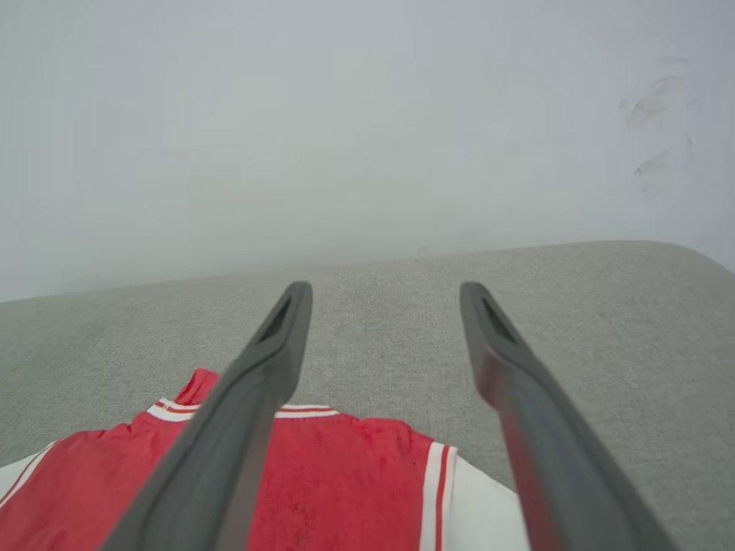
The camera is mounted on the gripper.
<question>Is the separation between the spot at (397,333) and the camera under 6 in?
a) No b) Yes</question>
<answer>a</answer>
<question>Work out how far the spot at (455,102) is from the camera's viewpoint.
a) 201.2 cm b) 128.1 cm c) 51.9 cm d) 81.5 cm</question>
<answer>c</answer>
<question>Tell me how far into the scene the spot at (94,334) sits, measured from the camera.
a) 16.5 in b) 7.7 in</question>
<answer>a</answer>
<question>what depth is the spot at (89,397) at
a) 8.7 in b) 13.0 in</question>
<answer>b</answer>
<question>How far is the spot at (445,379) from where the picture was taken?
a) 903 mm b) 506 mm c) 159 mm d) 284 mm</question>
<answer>d</answer>
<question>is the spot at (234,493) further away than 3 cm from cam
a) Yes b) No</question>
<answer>a</answer>
